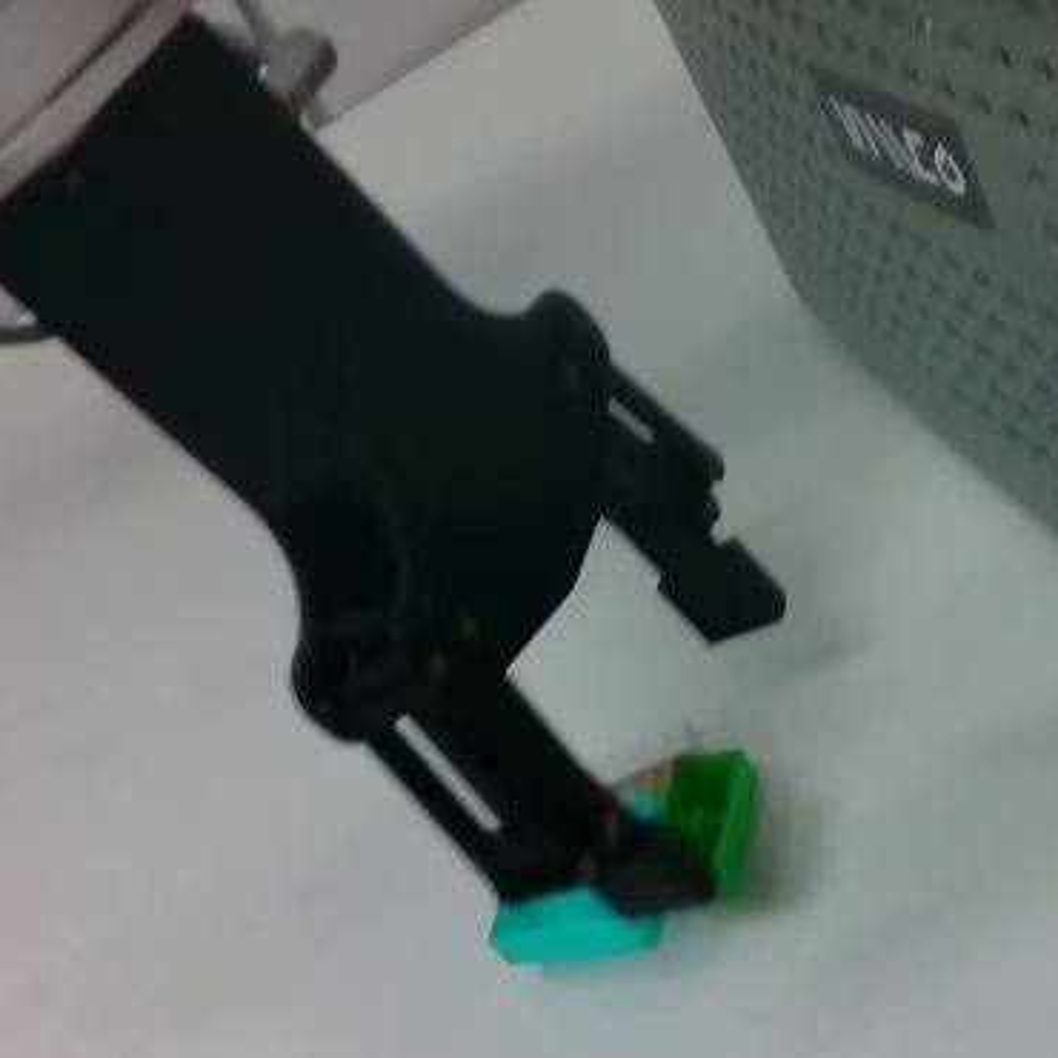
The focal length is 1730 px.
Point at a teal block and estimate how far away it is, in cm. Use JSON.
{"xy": [564, 927], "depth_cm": 33.4}
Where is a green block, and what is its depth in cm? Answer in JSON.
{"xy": [710, 804], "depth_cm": 35.0}
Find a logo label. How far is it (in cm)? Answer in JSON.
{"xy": [902, 141], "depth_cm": 30.1}
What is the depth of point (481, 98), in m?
0.654
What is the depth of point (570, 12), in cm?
67.8
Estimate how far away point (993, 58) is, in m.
0.250
